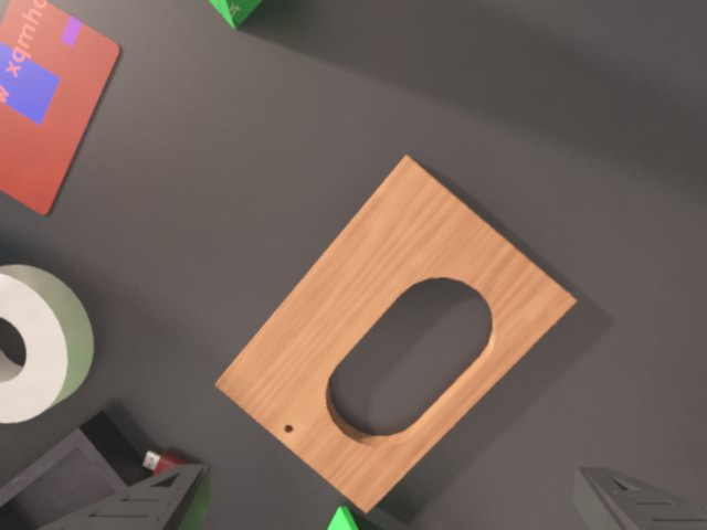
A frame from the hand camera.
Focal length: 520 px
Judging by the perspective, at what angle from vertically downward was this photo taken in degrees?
About 12 deg

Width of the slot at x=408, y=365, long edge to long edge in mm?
About 45 millimeters

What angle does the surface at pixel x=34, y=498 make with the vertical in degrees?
About 90 deg

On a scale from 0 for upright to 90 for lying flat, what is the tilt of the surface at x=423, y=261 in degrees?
About 90 deg

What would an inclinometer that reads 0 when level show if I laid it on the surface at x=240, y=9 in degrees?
About 90 deg

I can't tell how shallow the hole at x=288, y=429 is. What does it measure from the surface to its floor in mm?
About 6 millimeters

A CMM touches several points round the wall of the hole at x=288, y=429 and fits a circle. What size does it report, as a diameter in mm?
About 4 millimeters

